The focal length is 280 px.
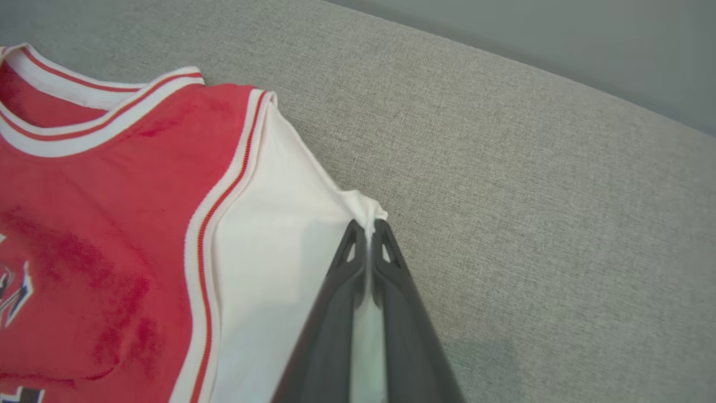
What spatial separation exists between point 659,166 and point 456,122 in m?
0.140

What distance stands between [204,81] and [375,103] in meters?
0.113

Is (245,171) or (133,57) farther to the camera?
(133,57)

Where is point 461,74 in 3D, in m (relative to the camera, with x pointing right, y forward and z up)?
(0.073, 0.190, 0.087)

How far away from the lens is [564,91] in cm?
19.0

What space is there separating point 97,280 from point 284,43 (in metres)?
0.180

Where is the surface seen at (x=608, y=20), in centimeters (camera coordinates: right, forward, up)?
(26.1, 27.0, 18.6)

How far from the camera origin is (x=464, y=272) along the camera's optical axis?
152 mm

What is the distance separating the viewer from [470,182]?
0.542ft

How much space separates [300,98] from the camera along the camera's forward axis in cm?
17.7

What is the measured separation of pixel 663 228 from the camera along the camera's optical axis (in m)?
0.162

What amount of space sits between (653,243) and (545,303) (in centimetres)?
8.3

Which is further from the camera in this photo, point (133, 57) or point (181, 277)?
point (133, 57)

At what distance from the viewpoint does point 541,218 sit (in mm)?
161

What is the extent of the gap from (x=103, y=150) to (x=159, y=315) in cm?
10.4

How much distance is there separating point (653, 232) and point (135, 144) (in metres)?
0.317

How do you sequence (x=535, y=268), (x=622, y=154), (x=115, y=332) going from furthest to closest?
(x=622, y=154) → (x=535, y=268) → (x=115, y=332)

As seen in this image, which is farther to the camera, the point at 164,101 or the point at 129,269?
the point at 164,101

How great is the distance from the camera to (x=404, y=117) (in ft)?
0.578

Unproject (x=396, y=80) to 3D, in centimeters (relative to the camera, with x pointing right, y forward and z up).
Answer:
(2.7, 18.5, 8.0)

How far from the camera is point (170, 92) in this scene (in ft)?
0.532

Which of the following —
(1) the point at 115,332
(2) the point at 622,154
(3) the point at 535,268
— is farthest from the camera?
(2) the point at 622,154

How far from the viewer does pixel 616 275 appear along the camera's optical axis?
154 mm
